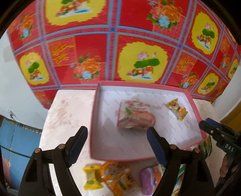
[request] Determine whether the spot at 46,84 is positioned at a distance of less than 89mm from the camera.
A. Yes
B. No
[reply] B.
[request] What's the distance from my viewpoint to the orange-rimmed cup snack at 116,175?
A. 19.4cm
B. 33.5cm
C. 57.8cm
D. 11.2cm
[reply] D.
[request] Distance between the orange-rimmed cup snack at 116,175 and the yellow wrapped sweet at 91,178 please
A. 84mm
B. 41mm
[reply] B.
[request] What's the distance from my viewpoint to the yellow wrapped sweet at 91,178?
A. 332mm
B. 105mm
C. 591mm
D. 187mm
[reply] B.
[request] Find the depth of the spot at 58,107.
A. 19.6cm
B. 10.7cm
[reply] A.
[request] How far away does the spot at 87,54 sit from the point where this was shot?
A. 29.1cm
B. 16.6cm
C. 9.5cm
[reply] B.
